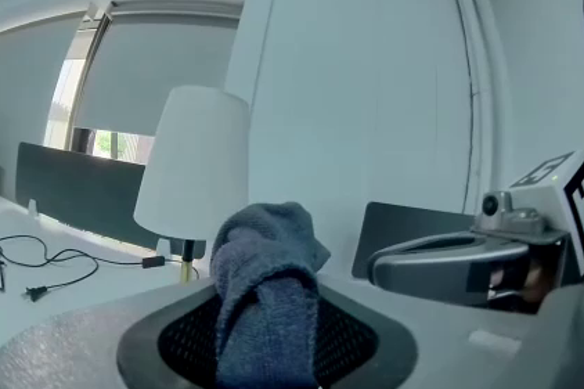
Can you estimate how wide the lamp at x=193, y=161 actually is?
around 12.9 cm
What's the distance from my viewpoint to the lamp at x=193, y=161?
around 22.0 cm
